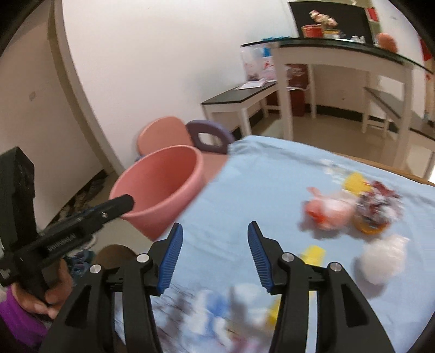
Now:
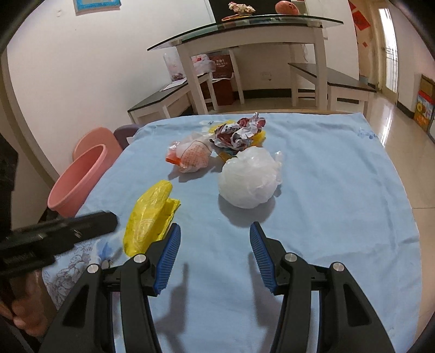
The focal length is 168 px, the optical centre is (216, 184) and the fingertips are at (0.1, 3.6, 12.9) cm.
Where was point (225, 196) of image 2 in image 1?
[366, 273]
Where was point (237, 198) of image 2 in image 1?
[377, 279]
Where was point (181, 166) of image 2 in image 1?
[325, 226]
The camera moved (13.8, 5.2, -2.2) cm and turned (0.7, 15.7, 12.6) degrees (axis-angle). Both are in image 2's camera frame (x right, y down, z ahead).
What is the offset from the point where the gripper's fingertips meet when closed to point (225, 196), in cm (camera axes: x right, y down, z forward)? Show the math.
Match in image 1: (366, 273)
Lens distortion: too large to triangulate
Depth ≈ 16.4 cm
Right of the camera = (x - centre x) · depth / focal length = (225 - 216) · 16.4 / 168 = 0.9 cm
Down from the camera = (y - centre y) · depth / focal length = (196 - 184) · 16.4 / 168 = 1.2 cm
From the fingertips = (right, down, depth) - fingertips = (0.9, 1.2, 16.4) - (0.1, 3.6, 12.9) = (0.8, -2.4, 3.5) cm
Between the fingers? no
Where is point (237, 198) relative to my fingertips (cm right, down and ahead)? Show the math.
Match in image 1: (377, 279)
Lens distortion: too large to triangulate
Depth ≈ 15.5 cm
Right of the camera = (x - centre x) · depth / focal length = (237 - 216) · 15.5 / 168 = 1.9 cm
Down from the camera = (y - centre y) · depth / focal length = (198 - 184) · 15.5 / 168 = 1.3 cm
From the fingertips = (right, down, depth) - fingertips = (1.9, 1.3, 15.5) - (0.1, 3.6, 12.9) = (1.8, -2.3, 2.6) cm
Between the fingers? no
